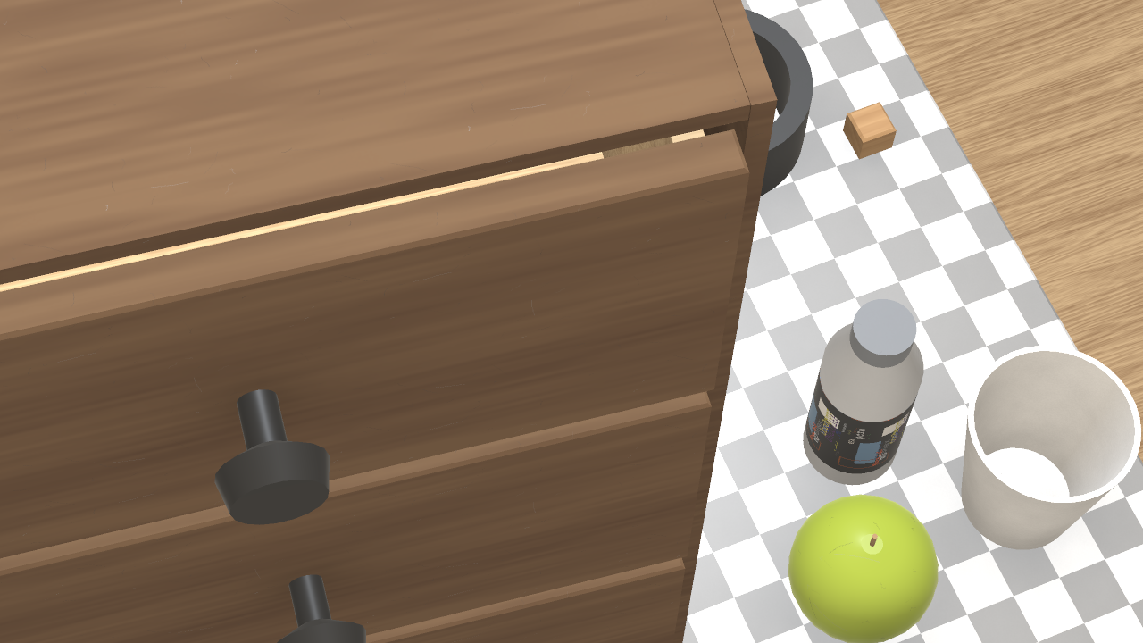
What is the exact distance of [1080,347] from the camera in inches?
84.61

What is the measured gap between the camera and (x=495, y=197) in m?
0.499

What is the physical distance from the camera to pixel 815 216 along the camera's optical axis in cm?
122.3

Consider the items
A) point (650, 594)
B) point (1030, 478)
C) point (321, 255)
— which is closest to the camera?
point (321, 255)

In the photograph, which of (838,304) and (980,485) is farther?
(838,304)

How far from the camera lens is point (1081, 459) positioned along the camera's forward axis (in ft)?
3.695

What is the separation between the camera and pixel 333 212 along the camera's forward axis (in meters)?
0.629

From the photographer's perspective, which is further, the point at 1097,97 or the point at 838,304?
the point at 1097,97

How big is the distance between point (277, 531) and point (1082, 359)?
0.575 meters

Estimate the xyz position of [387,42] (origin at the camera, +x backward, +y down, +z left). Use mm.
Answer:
(-508, -64, 42)

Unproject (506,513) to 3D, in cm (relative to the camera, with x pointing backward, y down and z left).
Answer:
(-64.5, 5.6, 1.9)

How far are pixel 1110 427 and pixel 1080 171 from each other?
119.3 cm

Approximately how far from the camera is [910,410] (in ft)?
3.588

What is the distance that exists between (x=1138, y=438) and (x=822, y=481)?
169mm

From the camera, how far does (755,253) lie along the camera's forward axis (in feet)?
3.975

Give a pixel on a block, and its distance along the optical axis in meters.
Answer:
[869,130], 1.224 meters

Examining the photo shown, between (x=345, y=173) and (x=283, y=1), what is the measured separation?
0.049m

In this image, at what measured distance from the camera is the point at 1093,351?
7.046ft
